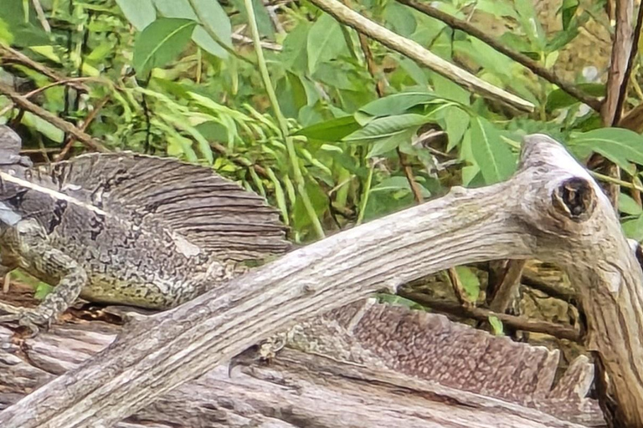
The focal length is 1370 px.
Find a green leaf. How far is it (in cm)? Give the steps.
Pixel: (398, 103)
Opposite edges: (359, 110), (441, 99)
Span in the image = √((441 − 359)² + (110 − 99)²) = 83 px
Actual span ≈ 5.2 cm
Distance = focal length × actual span / span in the image = 1370 × 5.2 / 83 = 85.8 cm
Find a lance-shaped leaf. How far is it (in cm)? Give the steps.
Pixel: (491, 151)
Opposite edges: (475, 116), (503, 180)
Span in the image = √((503 − 475)² + (180 − 116)²) = 70 px
Actual span ≈ 4.2 cm
Distance = focal length × actual span / span in the image = 1370 × 4.2 / 70 = 82.2 cm
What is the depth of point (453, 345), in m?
0.920
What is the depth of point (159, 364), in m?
0.696
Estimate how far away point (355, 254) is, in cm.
70.5
